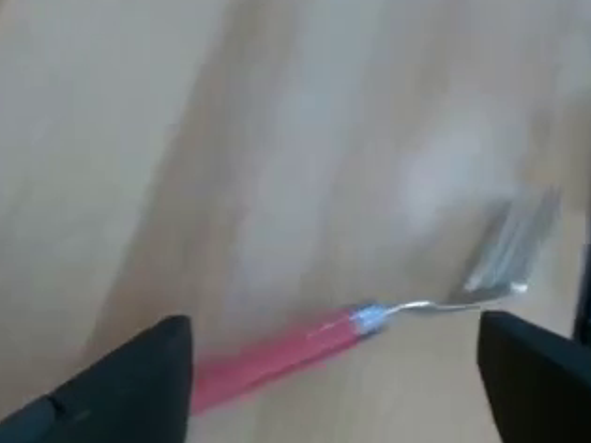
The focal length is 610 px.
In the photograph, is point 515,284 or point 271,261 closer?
point 271,261

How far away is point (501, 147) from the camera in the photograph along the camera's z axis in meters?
0.235

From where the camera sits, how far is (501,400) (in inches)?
3.89

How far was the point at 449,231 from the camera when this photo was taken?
0.210 meters

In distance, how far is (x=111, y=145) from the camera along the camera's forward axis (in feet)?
0.431

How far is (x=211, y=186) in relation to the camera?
0.148 metres

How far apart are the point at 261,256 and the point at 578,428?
0.092 metres

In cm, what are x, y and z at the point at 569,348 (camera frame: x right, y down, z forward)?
(4.0, 1.8, 8.9)

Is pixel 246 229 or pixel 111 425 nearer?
pixel 111 425

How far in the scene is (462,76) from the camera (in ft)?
0.722

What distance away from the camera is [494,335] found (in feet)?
0.335

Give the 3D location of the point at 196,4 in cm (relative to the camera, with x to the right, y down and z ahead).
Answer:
(-2.4, -5.3, 14.8)

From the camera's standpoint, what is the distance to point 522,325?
0.100 m

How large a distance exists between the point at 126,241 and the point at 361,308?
0.076 m

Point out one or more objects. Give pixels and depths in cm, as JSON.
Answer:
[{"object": "fork", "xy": [421, 308], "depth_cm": 19.9}, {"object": "red handle", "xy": [271, 357], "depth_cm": 15.0}]

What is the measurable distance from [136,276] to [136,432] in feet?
0.201

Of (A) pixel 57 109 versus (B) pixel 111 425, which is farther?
(A) pixel 57 109

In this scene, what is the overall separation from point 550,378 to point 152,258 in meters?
0.086
